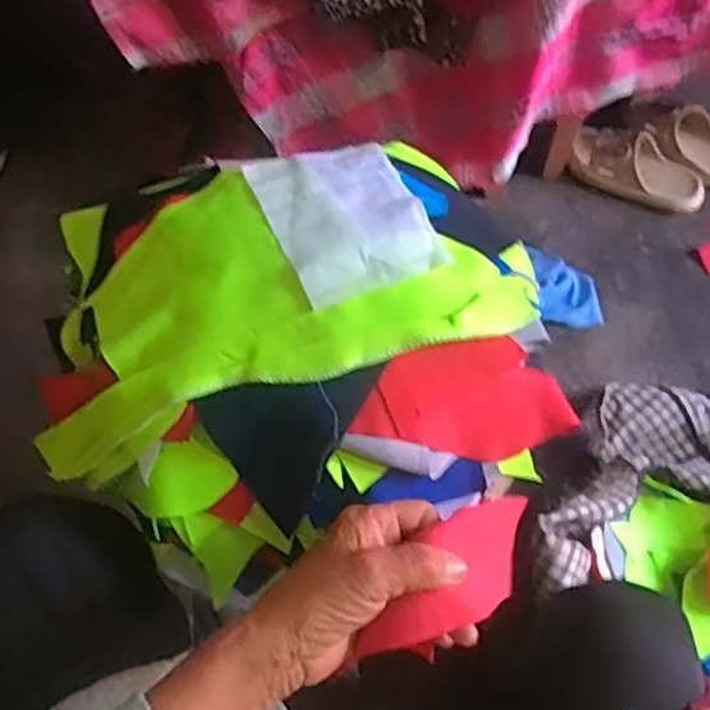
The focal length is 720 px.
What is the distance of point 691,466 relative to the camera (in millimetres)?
895

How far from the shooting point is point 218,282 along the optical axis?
19.09 inches

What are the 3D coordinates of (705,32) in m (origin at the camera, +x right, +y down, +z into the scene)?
(0.390, -0.359, 0.790)

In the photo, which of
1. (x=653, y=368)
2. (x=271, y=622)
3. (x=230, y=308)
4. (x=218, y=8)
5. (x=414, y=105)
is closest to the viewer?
(x=271, y=622)

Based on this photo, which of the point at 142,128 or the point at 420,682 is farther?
the point at 142,128

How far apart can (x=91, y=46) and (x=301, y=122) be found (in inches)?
15.20

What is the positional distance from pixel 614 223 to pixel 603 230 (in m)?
0.03

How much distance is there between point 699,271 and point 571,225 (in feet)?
0.66

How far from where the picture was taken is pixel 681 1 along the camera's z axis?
2.465ft

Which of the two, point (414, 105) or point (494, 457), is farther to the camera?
point (414, 105)

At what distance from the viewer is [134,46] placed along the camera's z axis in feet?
2.60

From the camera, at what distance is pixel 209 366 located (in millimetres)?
459

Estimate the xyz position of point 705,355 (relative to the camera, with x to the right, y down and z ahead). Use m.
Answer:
(0.503, 0.000, 1.026)

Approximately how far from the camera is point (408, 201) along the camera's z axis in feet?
1.69

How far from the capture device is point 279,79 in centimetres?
86.9

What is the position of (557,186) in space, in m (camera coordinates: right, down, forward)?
(0.323, -0.268, 1.136)

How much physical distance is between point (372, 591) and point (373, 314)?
0.586ft

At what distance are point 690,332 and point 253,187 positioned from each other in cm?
77.0

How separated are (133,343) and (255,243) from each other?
0.11 meters

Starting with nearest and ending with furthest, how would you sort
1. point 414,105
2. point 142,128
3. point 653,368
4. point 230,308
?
point 230,308 → point 414,105 → point 653,368 → point 142,128

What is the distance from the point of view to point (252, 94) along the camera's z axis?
86.8cm

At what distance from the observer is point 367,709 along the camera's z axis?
77.5cm

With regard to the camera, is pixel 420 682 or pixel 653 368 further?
pixel 653 368
